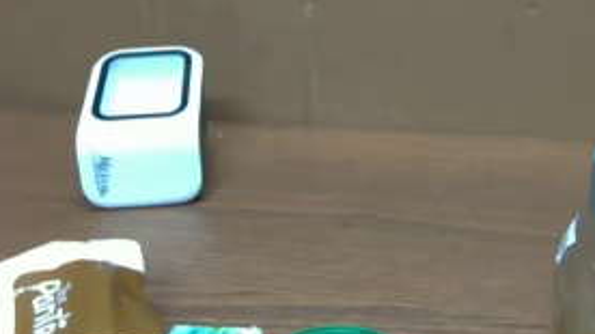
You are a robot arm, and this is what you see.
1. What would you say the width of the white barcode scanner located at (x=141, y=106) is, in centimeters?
I'd put it at 9.0 cm.
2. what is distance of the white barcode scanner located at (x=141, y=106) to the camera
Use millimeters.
Somewhere near 525 mm.
